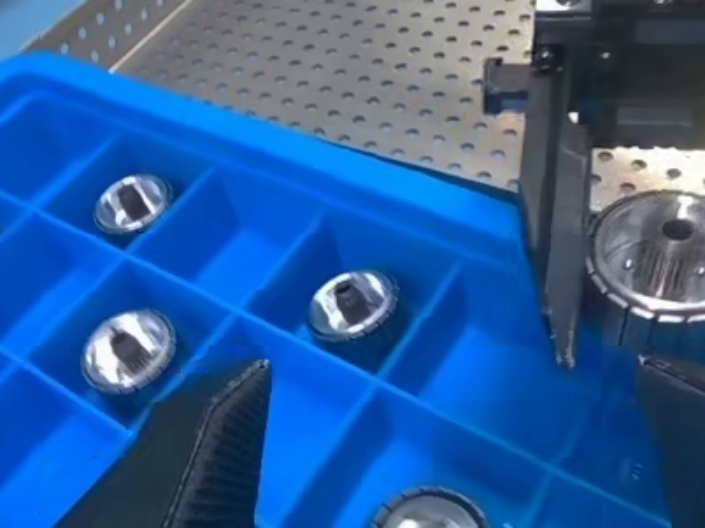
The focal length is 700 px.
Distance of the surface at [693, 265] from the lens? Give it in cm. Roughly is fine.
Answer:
Around 14 centimetres.
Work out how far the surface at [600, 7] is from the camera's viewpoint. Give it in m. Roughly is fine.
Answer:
Maybe 0.15 metres.
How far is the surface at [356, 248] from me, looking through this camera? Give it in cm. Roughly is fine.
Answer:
The surface at [356, 248] sits about 25 centimetres away.
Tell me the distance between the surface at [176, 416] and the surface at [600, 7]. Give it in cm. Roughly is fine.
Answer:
Close to 13 centimetres.
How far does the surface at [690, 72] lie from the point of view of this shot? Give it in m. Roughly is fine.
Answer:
0.16 metres.
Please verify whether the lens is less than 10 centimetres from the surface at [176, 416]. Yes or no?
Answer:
Yes.
